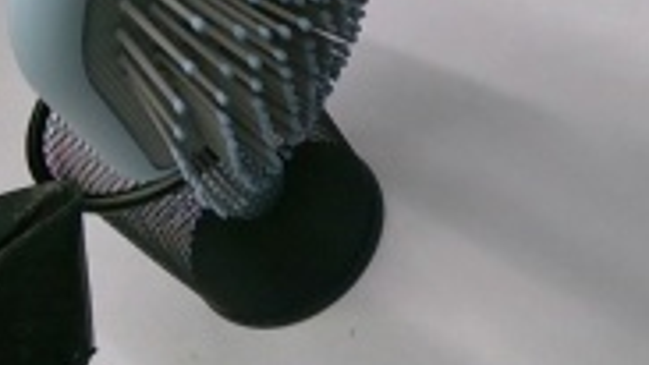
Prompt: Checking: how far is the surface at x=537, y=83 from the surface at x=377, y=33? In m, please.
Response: 0.086 m

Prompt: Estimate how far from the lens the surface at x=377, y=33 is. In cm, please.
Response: 35.4 cm

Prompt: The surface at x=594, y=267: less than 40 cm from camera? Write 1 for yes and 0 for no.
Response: 1

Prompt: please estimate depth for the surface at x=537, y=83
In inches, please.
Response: 11.8 in

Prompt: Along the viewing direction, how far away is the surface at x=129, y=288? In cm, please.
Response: 33.5 cm

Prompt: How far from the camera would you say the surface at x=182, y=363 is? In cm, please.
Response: 30.4 cm

